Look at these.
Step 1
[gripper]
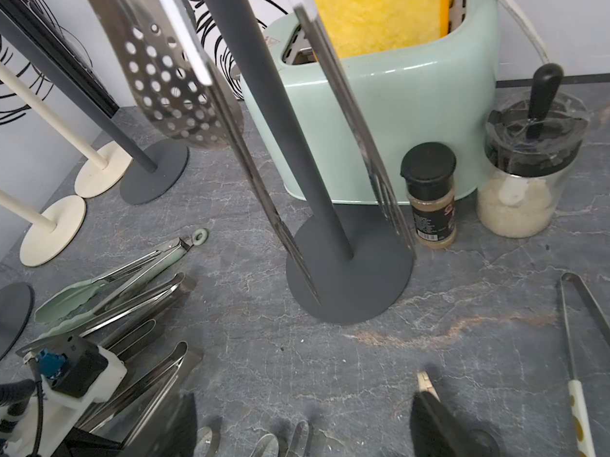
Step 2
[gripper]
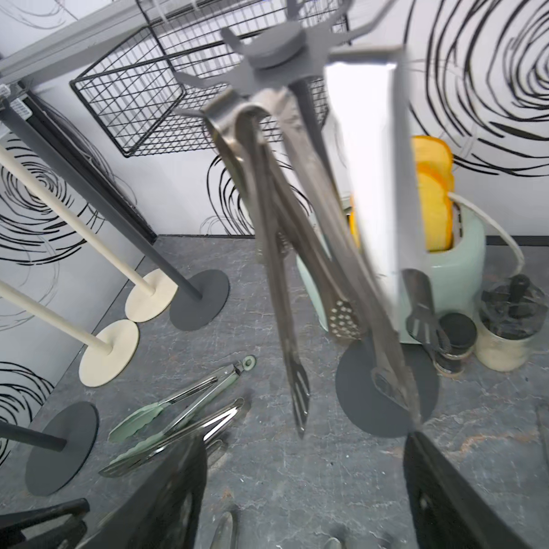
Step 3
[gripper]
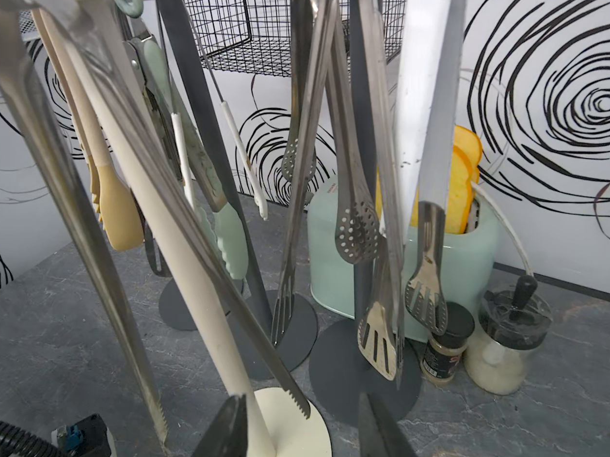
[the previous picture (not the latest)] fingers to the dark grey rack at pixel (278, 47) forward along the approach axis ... 9cm
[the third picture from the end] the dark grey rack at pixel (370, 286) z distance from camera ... 33cm
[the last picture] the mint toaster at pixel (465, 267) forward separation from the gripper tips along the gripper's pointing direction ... 23cm
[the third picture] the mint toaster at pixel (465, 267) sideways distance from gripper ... right: 17cm
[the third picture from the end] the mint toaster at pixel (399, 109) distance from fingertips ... 23cm
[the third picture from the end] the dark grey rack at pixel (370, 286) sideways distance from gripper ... right: 7cm
